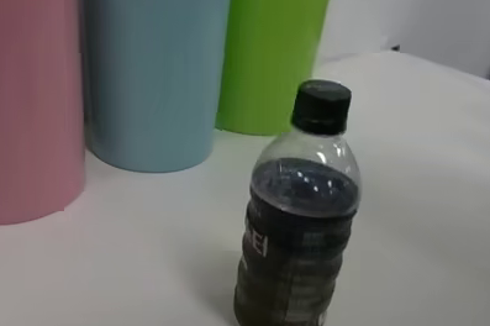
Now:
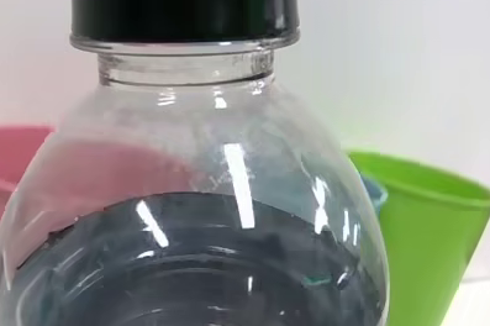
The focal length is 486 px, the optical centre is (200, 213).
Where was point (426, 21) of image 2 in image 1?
out of view
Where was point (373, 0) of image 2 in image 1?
out of view
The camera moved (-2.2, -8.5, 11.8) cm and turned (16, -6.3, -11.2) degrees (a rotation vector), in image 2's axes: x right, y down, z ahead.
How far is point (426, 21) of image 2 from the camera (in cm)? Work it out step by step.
Same point in image 1: out of view, so can't triangulate
Depth ≈ 51.6 cm
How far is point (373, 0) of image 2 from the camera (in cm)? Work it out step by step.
Same point in image 1: out of view, so can't triangulate
Depth ≈ 47.6 cm
